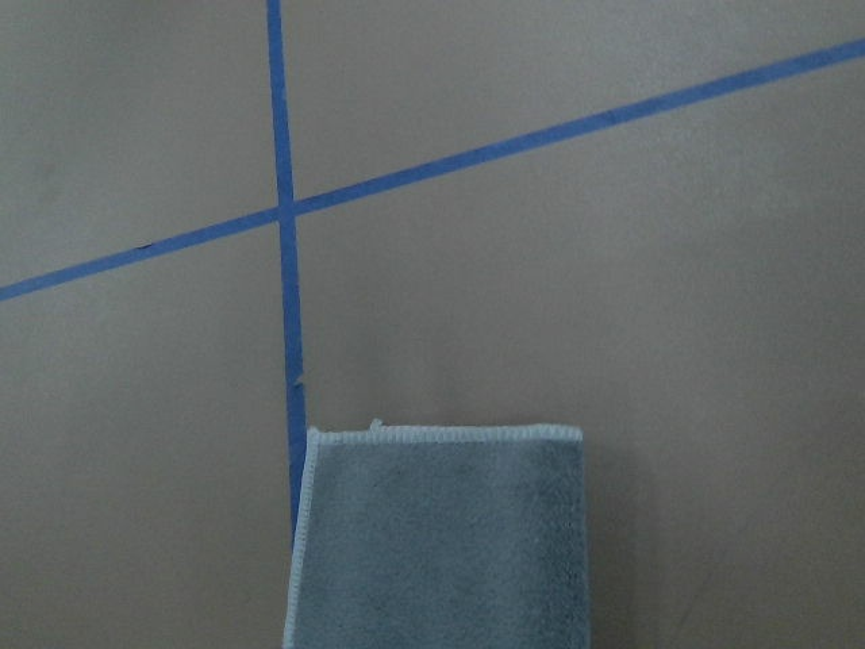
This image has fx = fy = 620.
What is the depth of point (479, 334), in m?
0.302
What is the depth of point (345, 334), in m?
0.322
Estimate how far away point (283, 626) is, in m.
0.279
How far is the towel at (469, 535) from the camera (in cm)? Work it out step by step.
Actual size ≈ 13.0 cm
Endpoints: (296, 535), (584, 535)
Size in pixels = 584 − 296 = 288 px
Depth = focal length × actual size / size in pixels = 620 × 13.0 / 288 = 28.0 cm
